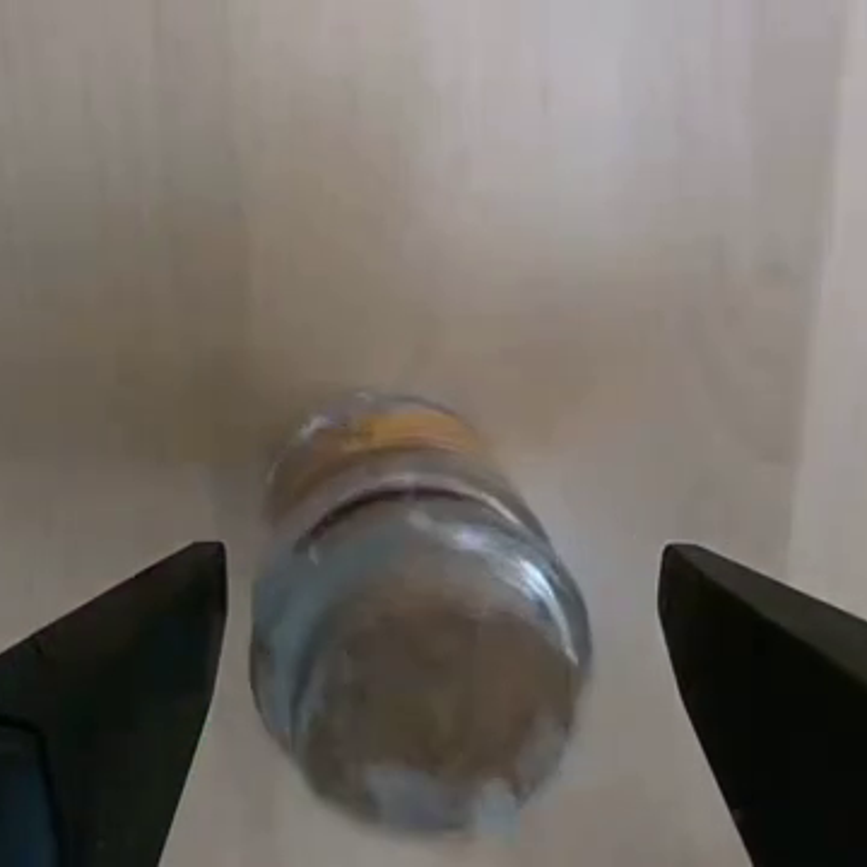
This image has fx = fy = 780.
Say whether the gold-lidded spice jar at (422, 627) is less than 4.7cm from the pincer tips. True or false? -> True.
